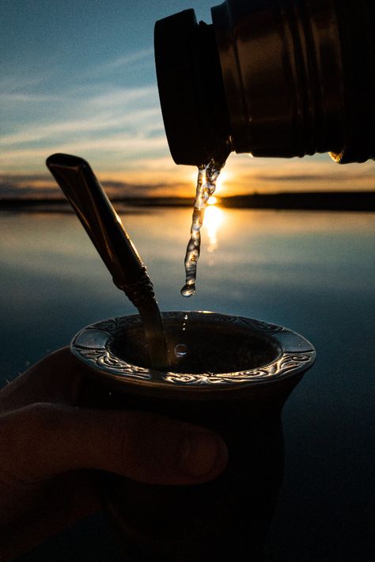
Please tell me how long the engraved metal trim is. Use centimeters. Return JSON.
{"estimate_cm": 8.7}
How long would the thermos lid be if I held it up to a ruler? Use centimeters. Return JSON.
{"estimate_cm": 5.1}
